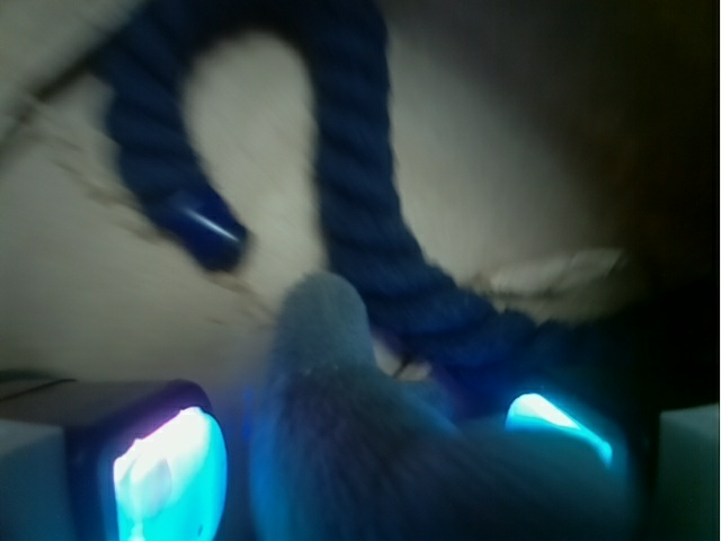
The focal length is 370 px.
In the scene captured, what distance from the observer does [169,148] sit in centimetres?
7.7

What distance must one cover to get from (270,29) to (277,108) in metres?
0.018

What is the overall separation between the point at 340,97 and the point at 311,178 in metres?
0.019

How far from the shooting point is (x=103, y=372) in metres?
0.073

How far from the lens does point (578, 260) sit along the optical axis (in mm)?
85

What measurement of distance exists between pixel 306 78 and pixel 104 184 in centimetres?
5.0

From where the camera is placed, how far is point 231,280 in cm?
8.0

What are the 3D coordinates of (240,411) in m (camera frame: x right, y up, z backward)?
(-0.021, -0.029, -0.077)

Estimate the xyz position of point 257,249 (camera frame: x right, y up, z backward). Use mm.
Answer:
(-18, 6, -80)

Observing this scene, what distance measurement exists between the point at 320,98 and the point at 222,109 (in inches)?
0.86

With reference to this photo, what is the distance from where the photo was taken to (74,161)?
75 millimetres

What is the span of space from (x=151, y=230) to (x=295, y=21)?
55 mm

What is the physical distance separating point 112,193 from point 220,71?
0.035m

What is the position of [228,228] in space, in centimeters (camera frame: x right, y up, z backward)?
(-2.4, 1.0, -7.8)

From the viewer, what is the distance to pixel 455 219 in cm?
8.6

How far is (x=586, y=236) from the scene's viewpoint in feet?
0.279

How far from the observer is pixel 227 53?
3.12 inches

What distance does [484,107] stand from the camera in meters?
0.082
